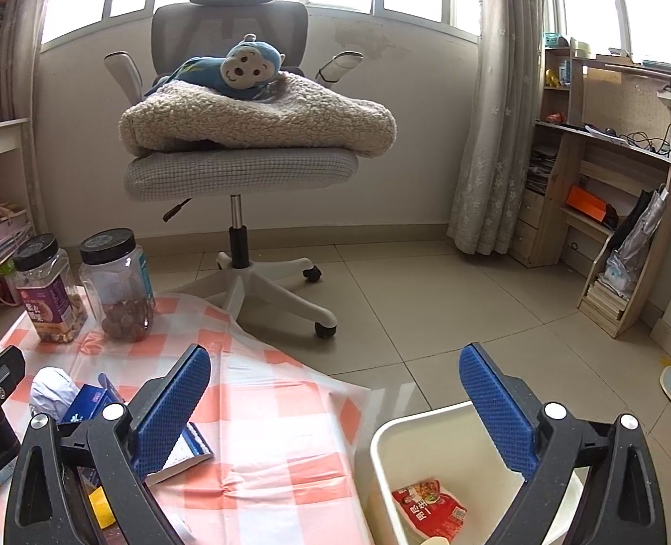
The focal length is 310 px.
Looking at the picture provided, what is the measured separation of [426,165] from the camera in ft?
4.46

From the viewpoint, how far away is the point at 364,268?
4.034ft

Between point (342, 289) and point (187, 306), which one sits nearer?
point (187, 306)

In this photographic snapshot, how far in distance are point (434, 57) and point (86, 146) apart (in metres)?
1.60

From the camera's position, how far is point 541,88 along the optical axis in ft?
3.89

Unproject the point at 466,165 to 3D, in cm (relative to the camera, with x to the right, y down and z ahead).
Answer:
(58.5, -47.3, 122.2)

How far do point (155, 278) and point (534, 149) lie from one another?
6.019ft

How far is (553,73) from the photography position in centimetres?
113.3

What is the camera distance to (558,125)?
3.212ft

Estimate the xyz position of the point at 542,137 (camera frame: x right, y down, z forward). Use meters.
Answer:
(1.044, -0.668, 1.173)

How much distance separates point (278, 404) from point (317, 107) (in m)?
0.49

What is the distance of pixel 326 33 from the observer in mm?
976

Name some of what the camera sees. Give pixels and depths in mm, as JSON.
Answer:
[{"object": "red wrapper", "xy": [429, 510], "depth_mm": 384}, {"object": "white bin", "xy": [387, 440], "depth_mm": 317}]

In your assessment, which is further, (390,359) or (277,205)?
(277,205)

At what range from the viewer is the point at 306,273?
109.9cm

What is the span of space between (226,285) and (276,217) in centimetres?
55.9

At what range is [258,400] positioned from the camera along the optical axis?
1.124 feet

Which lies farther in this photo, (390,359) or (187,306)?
(390,359)
